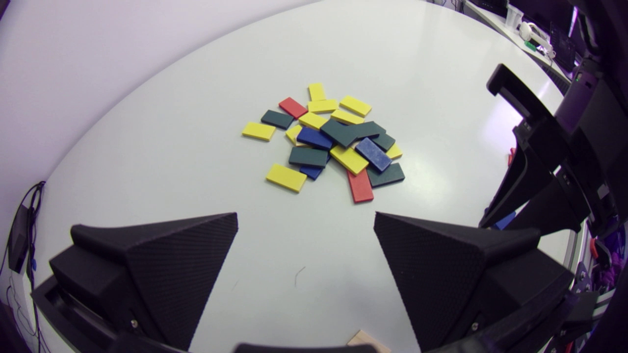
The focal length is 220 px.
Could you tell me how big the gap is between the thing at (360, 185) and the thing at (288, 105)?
About 10.6 centimetres.
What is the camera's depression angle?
About 61 deg.
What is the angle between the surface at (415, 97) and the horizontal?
About 0 deg.
